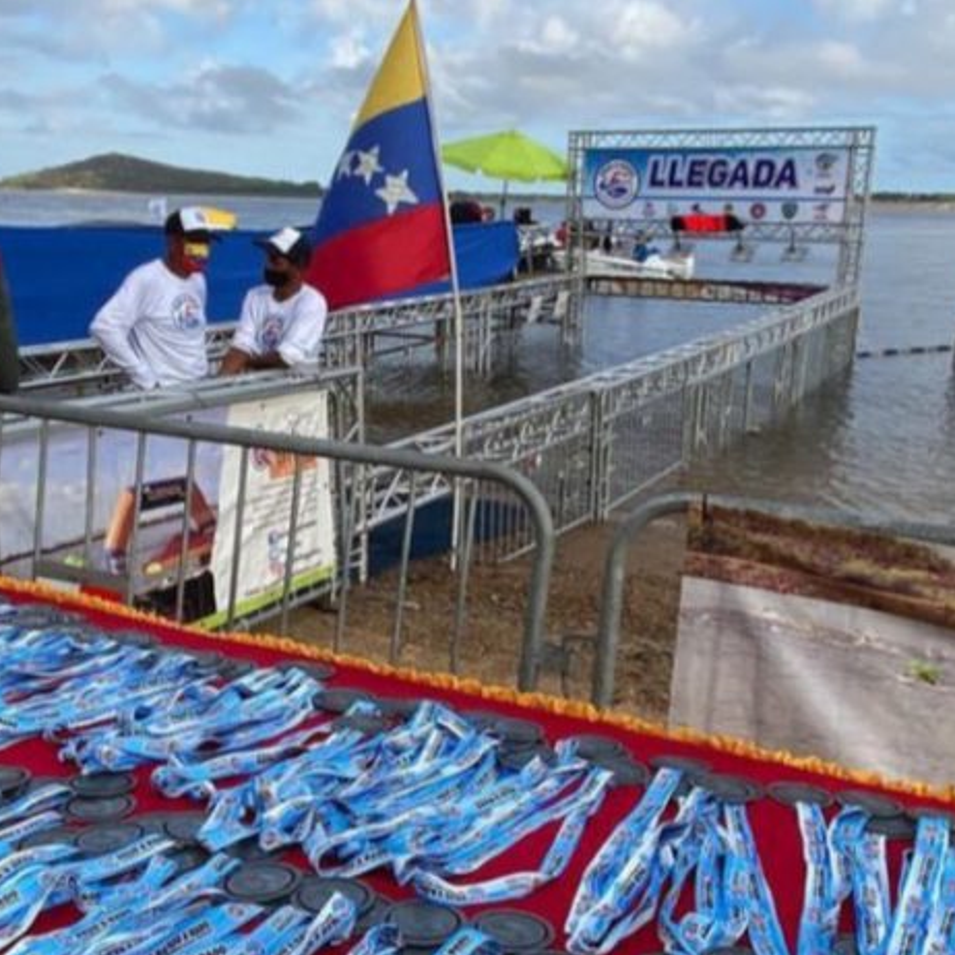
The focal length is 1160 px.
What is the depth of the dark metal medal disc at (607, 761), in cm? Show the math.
Edges: (568, 737), (640, 782)
Actual size ≈ 13.9 cm
Apparent size = √((640 - 568)² + (782 - 737)²) = 85 px
Depth = focal length · actual size / apparent size = 1160 · 13.9 / 85 = 189.7 cm
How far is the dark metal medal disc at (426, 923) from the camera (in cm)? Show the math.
Edges: (383, 918), (460, 918)
Actual size ≈ 9.3 cm
Apparent size = 460 - 383 = 77 px
Depth = focal length · actual size / apparent size = 1160 · 9.3 / 77 = 140.1 cm
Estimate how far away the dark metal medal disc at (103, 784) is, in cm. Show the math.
Edges: (71, 788), (133, 784)
Actual size ≈ 9.3 cm
Apparent size = √((133 - 71)² + (788 - 784)²) = 62 px
Depth = focal length · actual size / apparent size = 1160 · 9.3 / 62 = 174.0 cm
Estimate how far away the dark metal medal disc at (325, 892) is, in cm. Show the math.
Edges: (300, 881), (371, 914)
Actual size ≈ 9.8 cm
Apparent size = √((371 - 300)² + (914 - 881)²) = 78 px
Depth = focal length · actual size / apparent size = 1160 · 9.8 / 78 = 145.7 cm
